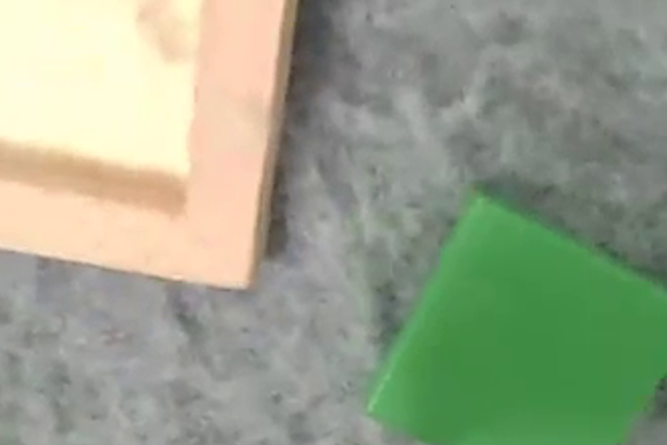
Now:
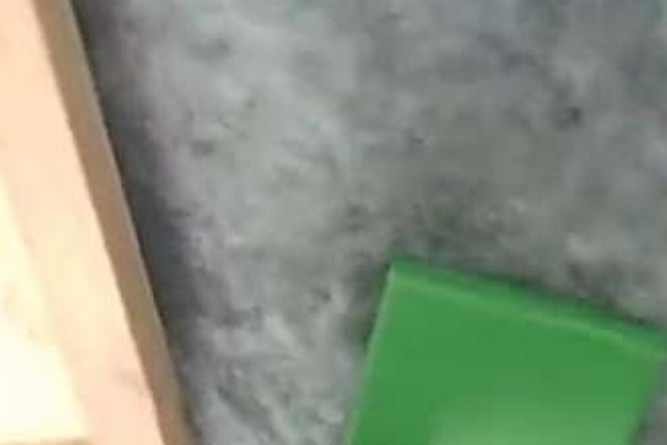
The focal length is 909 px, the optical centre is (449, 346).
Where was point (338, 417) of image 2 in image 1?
[415, 229]
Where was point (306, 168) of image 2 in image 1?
out of view
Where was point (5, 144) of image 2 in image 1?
out of view
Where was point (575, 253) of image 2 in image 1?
out of view
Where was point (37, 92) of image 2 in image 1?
out of view
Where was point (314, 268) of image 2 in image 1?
[449, 70]
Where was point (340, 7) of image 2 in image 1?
out of view
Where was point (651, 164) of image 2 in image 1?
out of view
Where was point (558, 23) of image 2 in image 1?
out of view
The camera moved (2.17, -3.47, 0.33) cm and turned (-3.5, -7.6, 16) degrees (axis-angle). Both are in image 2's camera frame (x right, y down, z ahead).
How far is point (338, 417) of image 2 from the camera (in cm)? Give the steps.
Match in image 1: (415, 229)
Lens distortion: small
Corrected for the turn = (415, 229) rotated by (3.5, 7.6, -16) degrees = (495, 170)
Shift in y = 170 - 417 = -247 px
Pixels from centre = 170 - 346 = -176 px
Depth = (focal length * move down - pixels from centre * move ahead) / shift = (909 * (-3.47) - (-176) * 0.33) / (-247) = (-3154.23 - (-58.08)) / (-247) = -3096.15 / (-247) = 12.5 cm
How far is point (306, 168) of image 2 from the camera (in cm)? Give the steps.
Match in image 1: out of view, so can't triangulate
Depth by eye: about 11.0 cm
